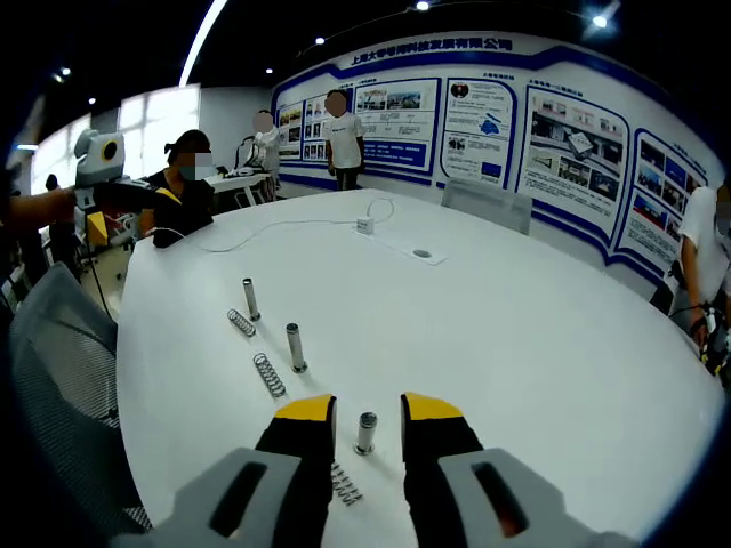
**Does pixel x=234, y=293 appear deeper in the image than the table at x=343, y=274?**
no

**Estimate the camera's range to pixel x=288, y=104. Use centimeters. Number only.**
322.7

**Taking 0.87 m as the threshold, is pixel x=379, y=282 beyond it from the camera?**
no

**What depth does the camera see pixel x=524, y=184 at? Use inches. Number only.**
62.5

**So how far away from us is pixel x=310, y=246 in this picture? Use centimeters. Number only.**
51.3

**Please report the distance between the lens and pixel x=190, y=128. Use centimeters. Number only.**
265.8

